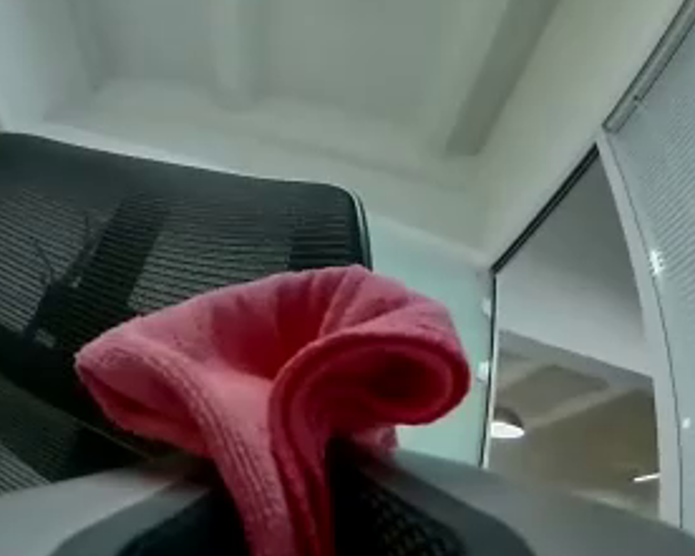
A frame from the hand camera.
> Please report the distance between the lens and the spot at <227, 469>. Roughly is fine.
8cm
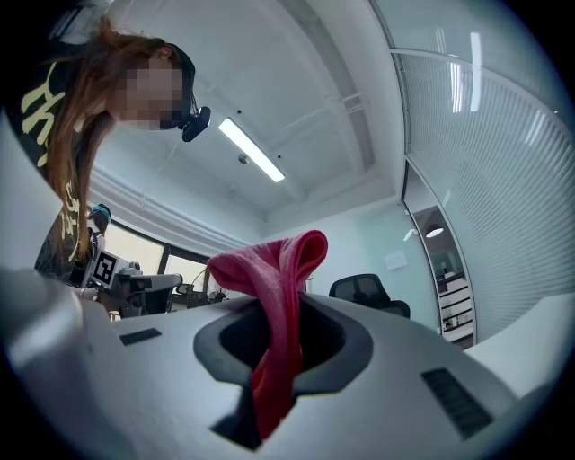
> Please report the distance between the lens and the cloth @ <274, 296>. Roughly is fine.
8cm
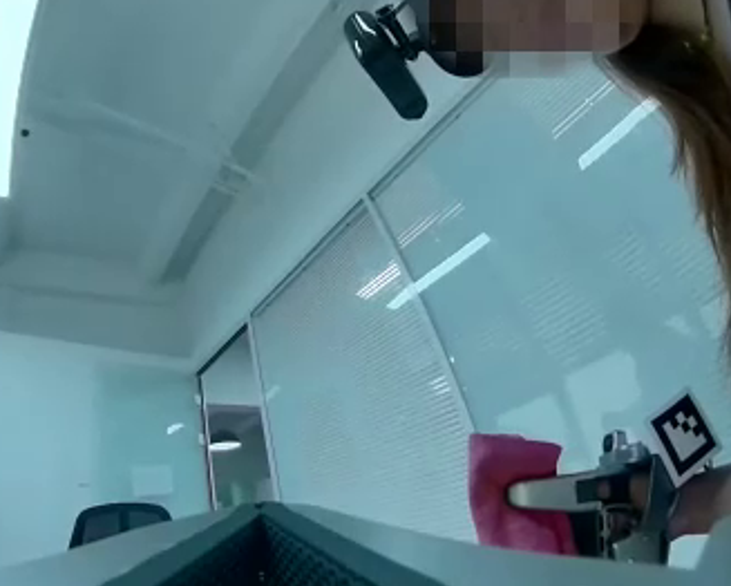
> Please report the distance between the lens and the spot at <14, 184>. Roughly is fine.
154cm
